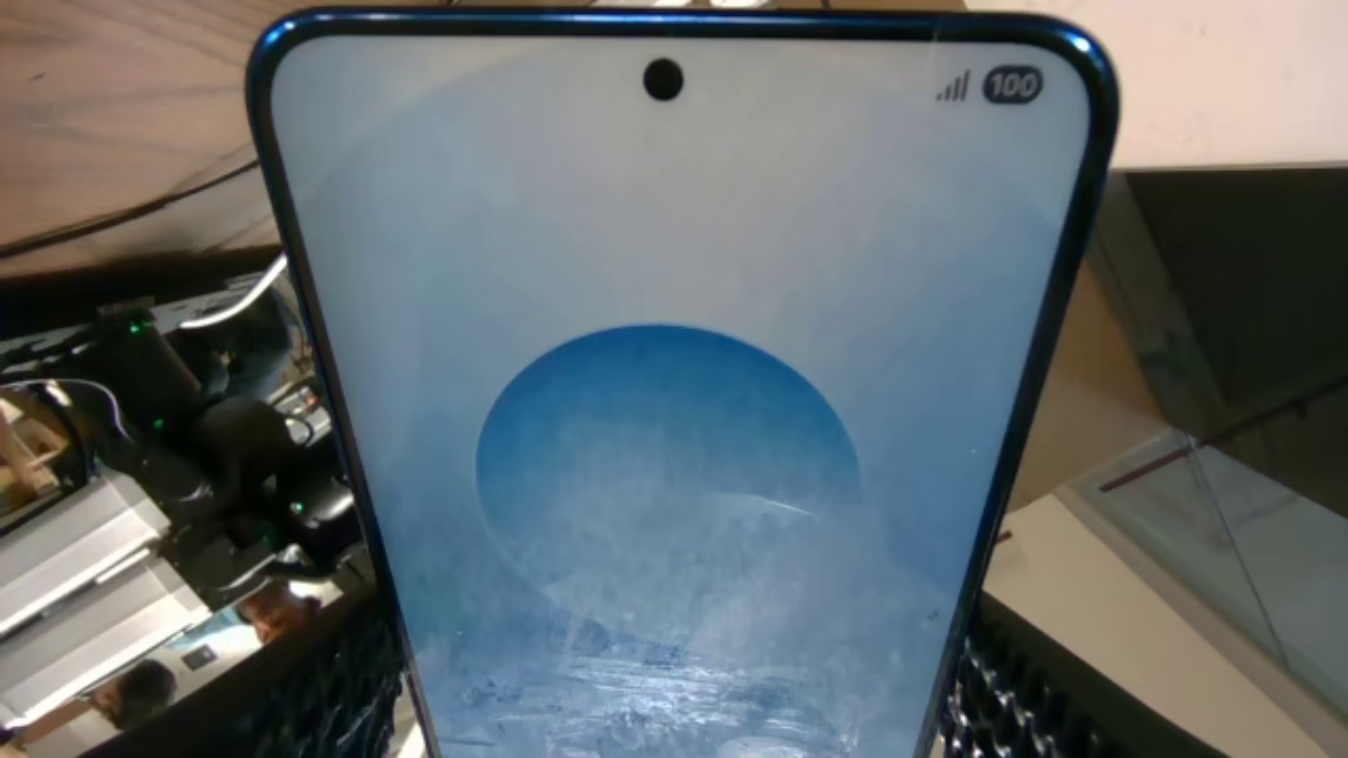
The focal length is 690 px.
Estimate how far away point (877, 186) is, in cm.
6.3
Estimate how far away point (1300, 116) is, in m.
0.49
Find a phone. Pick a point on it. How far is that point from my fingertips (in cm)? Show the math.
Where the fingertips would meet: pixel (672, 622), depth ≈ 9.5 cm
Phone: pixel (685, 238), depth ≈ 6.6 cm
Ahead = object depth − fingertip depth = 6.6 − 9.5 = -2.9 cm
Right of the fingertips ≈ 0.2 cm
Down from the fingertips ≈ -4.7 cm
Total distance = √(ahead² + right² + down²) = √((-2.9)² + 0.2² + (-4.7)²) = 5.5 cm
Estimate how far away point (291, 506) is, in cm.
43.8
